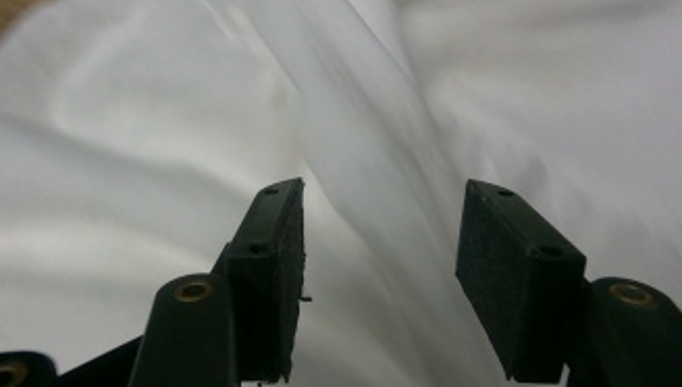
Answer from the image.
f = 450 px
distance from pixel (362, 333) to the cloth at (366, 188)	0.056 metres
distance from pixel (319, 342) to pixel (77, 211)	0.115 metres
distance from pixel (354, 381) to pixel (404, 348)	0.020 metres
distance from pixel (352, 219) to pixel (552, 254)	0.104 metres
the cloth at (366, 188) depth (from camera)	0.180 metres
